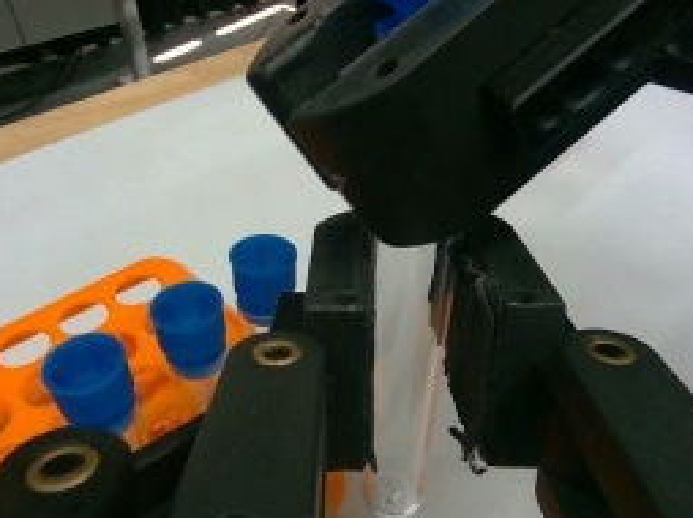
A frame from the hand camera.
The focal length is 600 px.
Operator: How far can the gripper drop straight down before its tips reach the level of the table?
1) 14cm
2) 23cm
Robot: 1
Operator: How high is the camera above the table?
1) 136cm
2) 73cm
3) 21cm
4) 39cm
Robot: 3
